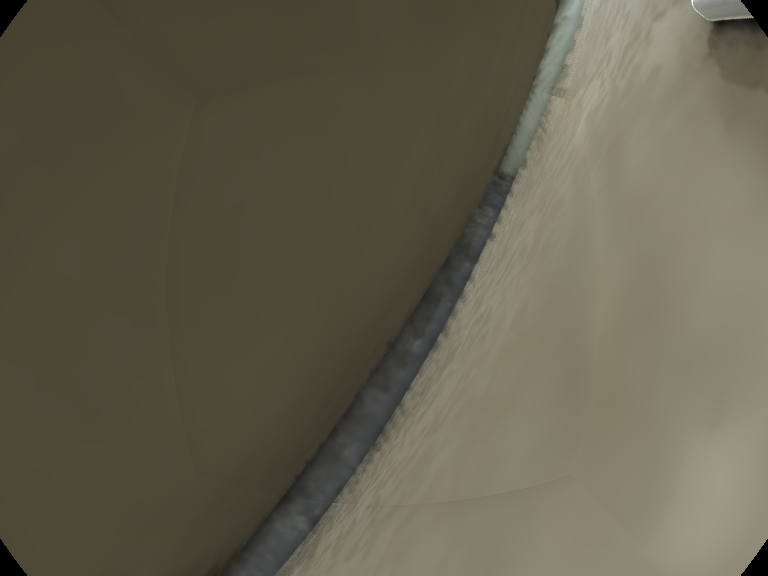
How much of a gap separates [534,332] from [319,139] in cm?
13.5

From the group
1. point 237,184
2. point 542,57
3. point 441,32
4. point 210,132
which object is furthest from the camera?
point 542,57

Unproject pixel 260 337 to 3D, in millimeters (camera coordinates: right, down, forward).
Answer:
(-81, 32, 166)

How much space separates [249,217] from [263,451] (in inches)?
11.89

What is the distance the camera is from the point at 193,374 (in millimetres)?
117

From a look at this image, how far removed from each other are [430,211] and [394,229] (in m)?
0.14

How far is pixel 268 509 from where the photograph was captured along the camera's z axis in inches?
20.67

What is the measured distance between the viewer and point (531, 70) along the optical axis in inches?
31.14

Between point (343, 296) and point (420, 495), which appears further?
point (343, 296)

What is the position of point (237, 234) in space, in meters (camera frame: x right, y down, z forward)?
(-0.064, -0.023, 0.107)

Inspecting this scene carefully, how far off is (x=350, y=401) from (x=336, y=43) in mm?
826

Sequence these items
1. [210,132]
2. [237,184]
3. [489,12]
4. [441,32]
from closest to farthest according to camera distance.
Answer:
[210,132], [237,184], [441,32], [489,12]

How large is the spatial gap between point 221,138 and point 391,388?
2.884 ft

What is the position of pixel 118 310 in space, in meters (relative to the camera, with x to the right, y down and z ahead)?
(-0.093, 0.008, 0.064)

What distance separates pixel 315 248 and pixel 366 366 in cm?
55.2

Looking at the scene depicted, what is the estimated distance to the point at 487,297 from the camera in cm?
30.8

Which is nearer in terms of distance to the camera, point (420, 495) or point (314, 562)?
point (420, 495)

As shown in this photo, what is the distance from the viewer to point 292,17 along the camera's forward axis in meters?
0.06

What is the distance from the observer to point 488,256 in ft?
2.15

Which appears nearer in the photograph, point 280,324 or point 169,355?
point 169,355

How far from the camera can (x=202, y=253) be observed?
0.307ft

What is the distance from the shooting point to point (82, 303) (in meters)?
0.05

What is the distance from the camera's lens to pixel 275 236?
0.435 ft
